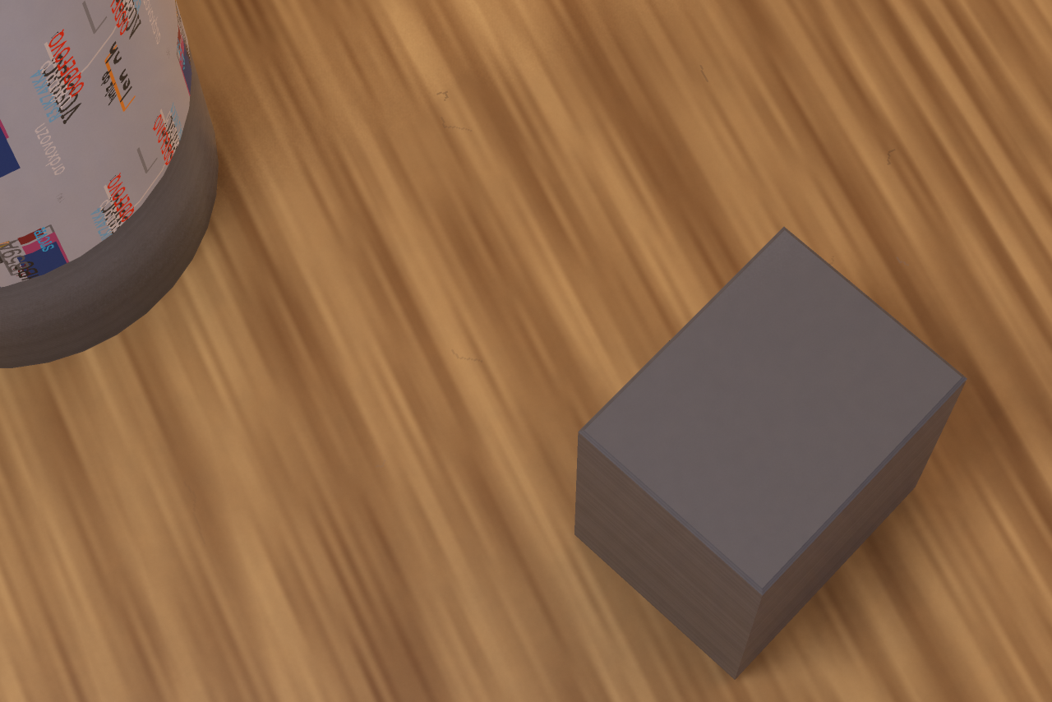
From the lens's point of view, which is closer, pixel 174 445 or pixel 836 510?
pixel 836 510

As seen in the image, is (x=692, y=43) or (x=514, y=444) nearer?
(x=514, y=444)

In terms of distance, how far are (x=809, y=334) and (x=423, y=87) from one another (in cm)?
12.8

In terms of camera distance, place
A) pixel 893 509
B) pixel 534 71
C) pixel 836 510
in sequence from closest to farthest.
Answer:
pixel 836 510 → pixel 893 509 → pixel 534 71

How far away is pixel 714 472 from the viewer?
39.2cm

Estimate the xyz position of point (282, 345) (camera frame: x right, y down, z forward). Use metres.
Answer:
(-0.051, -0.001, 0.470)

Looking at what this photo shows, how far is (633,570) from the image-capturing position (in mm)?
438

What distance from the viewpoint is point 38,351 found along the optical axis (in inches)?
18.21

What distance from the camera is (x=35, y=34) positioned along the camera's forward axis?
366 millimetres

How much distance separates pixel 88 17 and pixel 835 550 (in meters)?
0.167

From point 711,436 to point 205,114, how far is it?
139 millimetres

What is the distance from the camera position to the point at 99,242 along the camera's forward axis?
0.435m

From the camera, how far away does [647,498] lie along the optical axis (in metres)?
0.394

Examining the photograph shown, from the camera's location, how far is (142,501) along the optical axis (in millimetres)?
457

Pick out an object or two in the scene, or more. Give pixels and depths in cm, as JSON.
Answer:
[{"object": "block", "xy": [759, 450], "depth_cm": 39.4}]

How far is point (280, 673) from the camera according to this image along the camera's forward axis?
0.444m

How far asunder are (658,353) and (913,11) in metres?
0.137

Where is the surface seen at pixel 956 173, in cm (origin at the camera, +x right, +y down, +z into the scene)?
(9.2, -3.8, 48.3)
